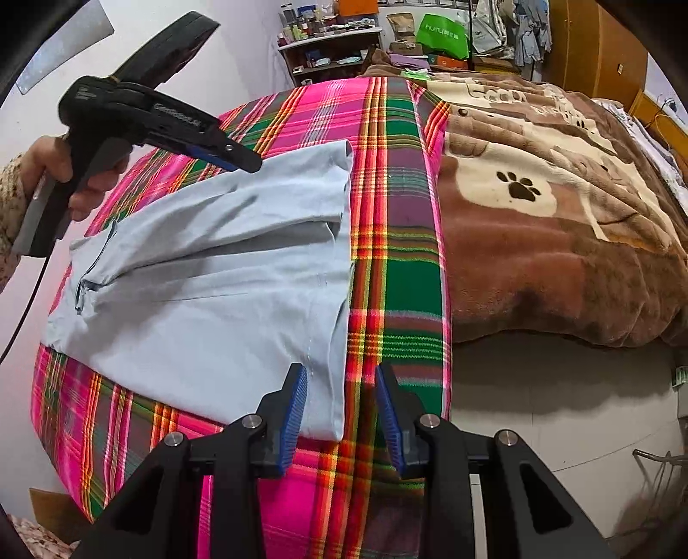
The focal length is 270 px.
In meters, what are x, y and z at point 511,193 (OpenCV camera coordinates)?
(0.413, -0.262, 0.506)

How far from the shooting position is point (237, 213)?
221 mm

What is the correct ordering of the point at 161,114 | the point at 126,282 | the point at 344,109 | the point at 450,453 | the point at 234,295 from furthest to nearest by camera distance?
the point at 344,109
the point at 126,282
the point at 234,295
the point at 161,114
the point at 450,453

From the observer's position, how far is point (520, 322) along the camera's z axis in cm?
42.2

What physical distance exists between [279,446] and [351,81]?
1.743 feet

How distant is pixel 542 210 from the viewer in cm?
47.5

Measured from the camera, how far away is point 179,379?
0.163m

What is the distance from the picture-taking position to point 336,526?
0.109 m

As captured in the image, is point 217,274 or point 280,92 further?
point 280,92

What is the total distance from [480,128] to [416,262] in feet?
2.374

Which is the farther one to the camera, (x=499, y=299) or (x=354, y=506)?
(x=499, y=299)

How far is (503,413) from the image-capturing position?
0.665 m

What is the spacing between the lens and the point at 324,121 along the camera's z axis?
0.294m

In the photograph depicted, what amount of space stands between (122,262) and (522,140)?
962 mm

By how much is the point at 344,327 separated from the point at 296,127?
30.7cm

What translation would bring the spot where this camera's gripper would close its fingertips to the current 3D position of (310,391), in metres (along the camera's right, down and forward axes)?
(-0.017, 0.010, 0.000)

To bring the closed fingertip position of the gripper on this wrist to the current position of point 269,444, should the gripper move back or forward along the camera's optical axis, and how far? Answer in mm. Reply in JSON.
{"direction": "back", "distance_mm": 57}

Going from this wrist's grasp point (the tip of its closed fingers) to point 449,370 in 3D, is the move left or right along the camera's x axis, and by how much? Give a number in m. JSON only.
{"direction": "right", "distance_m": 0.065}

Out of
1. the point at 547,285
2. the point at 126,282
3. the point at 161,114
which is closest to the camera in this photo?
the point at 161,114

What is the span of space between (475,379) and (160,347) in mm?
833

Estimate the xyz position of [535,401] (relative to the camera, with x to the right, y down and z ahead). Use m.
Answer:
(0.636, 0.330, 0.643)

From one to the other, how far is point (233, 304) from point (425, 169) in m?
0.205

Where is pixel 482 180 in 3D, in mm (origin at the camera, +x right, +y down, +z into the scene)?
(344, -294, 529)

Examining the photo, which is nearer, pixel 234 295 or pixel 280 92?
pixel 234 295

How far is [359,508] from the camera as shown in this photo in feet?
0.366

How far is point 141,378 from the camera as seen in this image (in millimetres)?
169

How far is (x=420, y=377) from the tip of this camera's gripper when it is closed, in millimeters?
44
